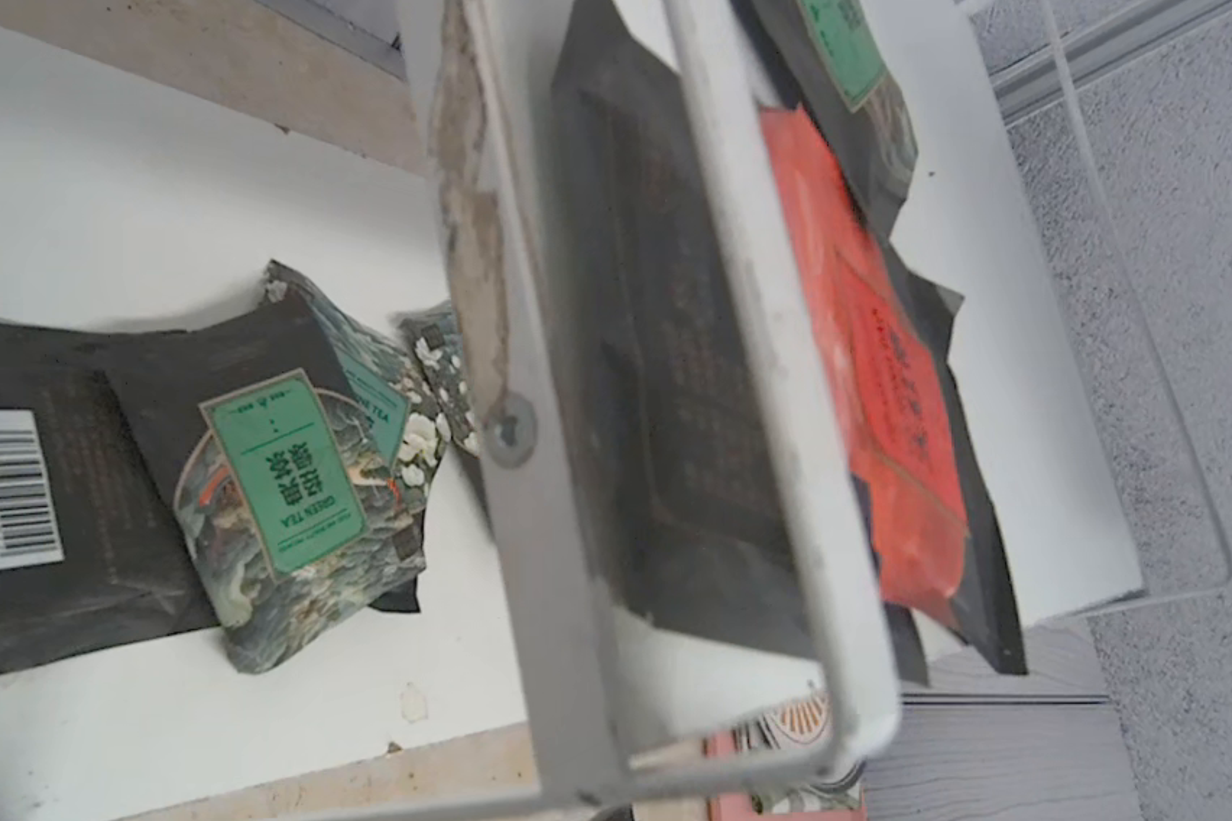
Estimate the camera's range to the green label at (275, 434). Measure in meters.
0.272 m
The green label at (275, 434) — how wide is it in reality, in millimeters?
31 mm
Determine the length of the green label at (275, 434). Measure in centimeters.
4.9 cm
